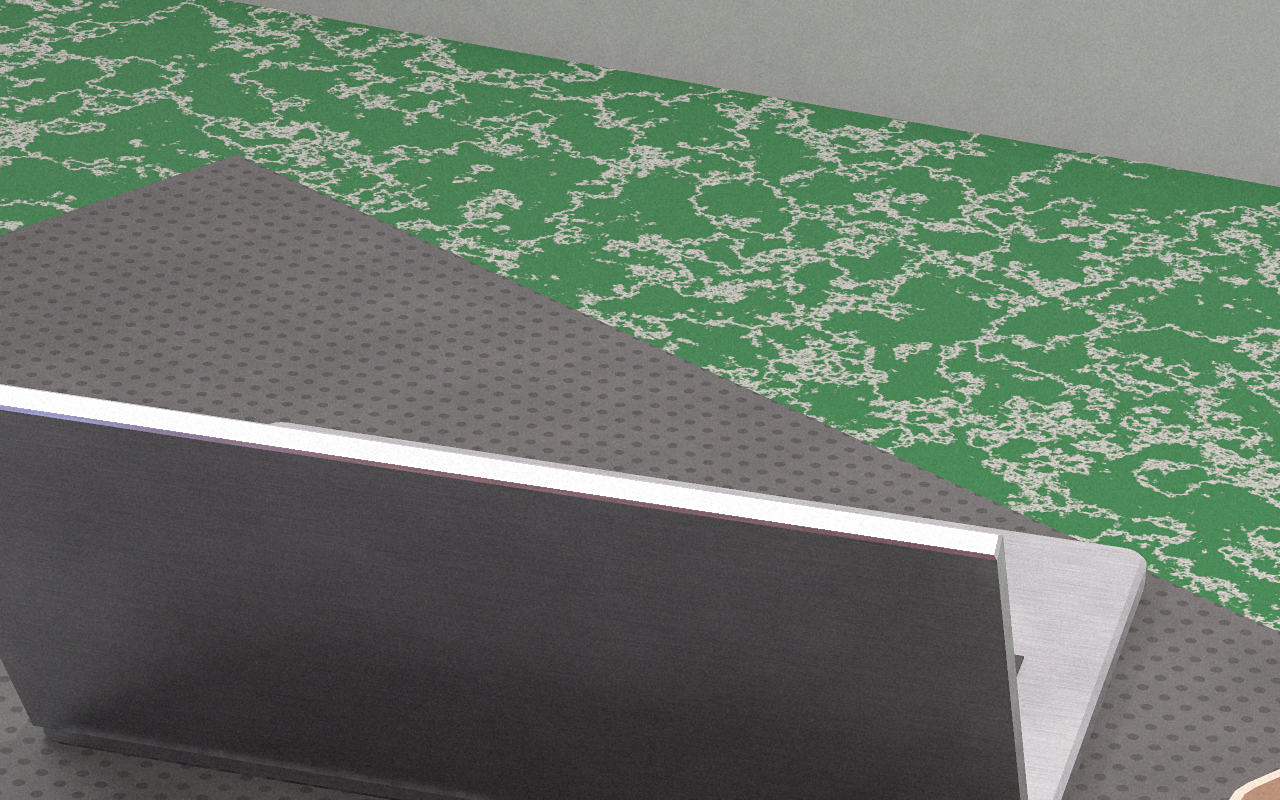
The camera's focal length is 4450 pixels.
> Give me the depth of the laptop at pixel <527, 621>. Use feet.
Maybe 4.1 ft.
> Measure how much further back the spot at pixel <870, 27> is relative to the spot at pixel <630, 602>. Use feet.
It's 8.7 ft deeper.
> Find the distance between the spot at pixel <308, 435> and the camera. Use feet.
Looks like 3.9 ft.
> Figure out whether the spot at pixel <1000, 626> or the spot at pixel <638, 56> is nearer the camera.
The spot at pixel <1000, 626> is in front.
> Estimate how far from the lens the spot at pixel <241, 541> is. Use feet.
It's roughly 4.1 ft from the lens.
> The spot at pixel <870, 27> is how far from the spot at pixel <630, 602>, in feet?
About 8.8 ft, straight-line.
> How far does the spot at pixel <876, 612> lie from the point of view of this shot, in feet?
Around 3.9 ft.
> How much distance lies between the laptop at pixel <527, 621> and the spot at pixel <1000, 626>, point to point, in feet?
Best guess: 0.5 ft.
